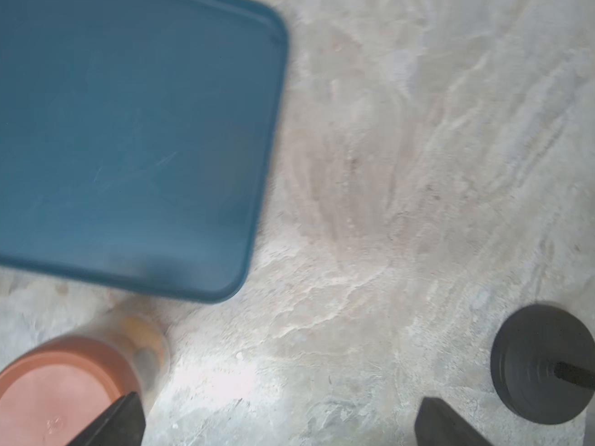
Input: Estimate the real-world distance between the red-lidded jar at 45,405 and the surface at 193,41. Measure in centimetres.
Output: About 29.4 centimetres.
Input: Estimate the real-world distance between the surface at 159,334 and the surface at 291,291. Measure in centimetres.
Output: About 12.6 centimetres.
Input: Estimate the real-world distance between the surface at 234,387 and the surface at 320,218. Measure in centimetres.
Output: About 17.3 centimetres.
Input: Estimate the real-world distance between the surface at 575,352 and the surface at 286,330. Measure in centimetres.
Output: About 30.1 centimetres.
Input: The surface at 575,352 or the red-lidded jar at 45,405, which one's closer?
Output: The red-lidded jar at 45,405.
